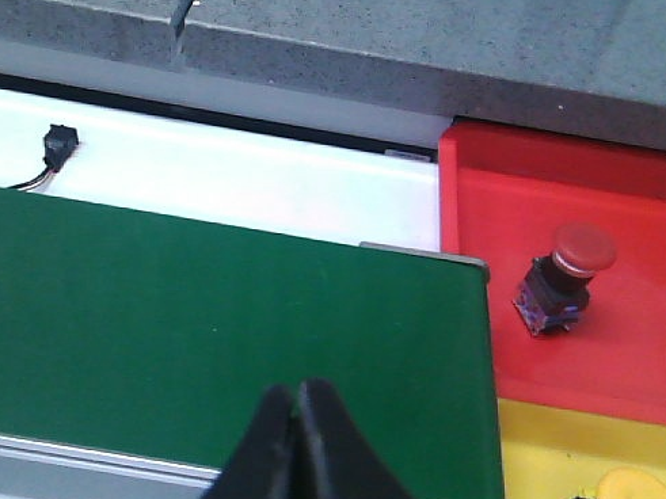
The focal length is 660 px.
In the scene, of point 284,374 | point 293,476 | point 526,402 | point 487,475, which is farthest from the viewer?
point 526,402

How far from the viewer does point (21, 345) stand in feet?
1.035

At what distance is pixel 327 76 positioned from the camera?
1.630 feet

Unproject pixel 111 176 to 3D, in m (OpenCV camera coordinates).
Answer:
(-0.166, -0.054, 0.491)

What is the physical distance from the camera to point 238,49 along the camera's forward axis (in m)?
0.489

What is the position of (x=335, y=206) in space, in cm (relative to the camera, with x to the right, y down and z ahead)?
(0.2, -3.2, 50.4)

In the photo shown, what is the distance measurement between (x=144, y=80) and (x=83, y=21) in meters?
0.065

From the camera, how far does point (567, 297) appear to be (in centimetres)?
41.7

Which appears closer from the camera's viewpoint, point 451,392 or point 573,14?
point 451,392

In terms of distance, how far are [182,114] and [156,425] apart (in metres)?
0.320

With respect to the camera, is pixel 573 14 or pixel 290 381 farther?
pixel 573 14

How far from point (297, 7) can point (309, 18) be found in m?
0.017

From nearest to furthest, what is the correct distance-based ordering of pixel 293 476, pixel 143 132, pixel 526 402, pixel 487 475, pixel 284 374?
pixel 293 476, pixel 487 475, pixel 284 374, pixel 526 402, pixel 143 132

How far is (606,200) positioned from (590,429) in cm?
22.8

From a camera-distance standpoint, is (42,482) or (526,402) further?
(526,402)

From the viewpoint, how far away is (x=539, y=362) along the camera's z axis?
428mm

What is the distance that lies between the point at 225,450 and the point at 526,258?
283 mm

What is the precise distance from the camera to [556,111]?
0.496 meters

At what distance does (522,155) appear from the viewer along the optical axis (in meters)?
0.533

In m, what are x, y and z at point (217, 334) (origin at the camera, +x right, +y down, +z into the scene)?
(-0.059, 0.043, 0.335)

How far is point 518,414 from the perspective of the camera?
378mm

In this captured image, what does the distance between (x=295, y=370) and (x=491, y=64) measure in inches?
11.28

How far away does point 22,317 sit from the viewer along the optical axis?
326 mm
